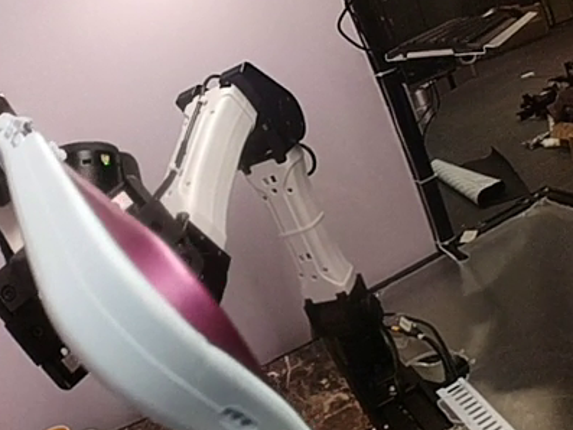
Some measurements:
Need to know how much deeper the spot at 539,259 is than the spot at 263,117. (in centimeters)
22.6 cm
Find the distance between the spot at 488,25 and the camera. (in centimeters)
82.2 cm
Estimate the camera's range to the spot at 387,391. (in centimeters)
61.0 cm
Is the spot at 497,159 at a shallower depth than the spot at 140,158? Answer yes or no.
no
